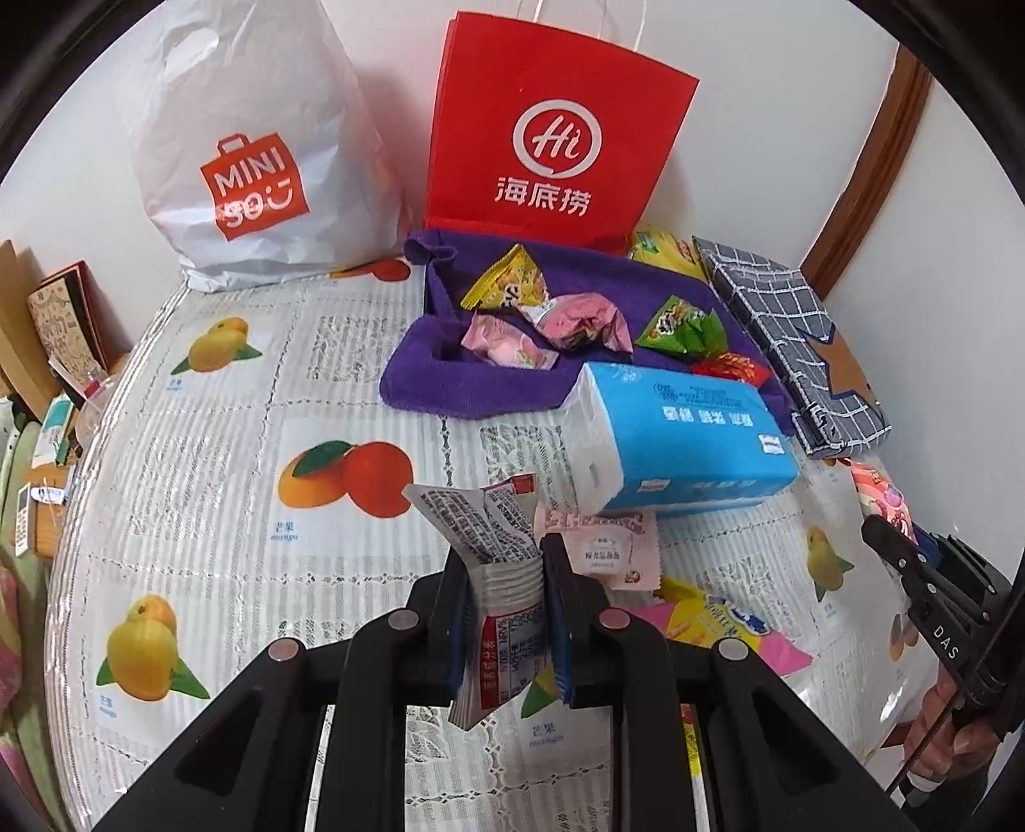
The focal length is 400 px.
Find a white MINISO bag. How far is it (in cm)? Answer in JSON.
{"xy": [264, 177], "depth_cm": 22.5}
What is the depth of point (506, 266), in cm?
29.4
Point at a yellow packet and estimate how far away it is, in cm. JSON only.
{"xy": [514, 281], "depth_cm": 29.8}
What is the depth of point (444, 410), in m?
0.25
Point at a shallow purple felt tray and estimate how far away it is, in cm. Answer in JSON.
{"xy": [432, 377], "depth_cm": 23.7}
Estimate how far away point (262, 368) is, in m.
0.25
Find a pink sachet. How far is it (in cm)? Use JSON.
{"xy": [571, 322], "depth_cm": 27.7}
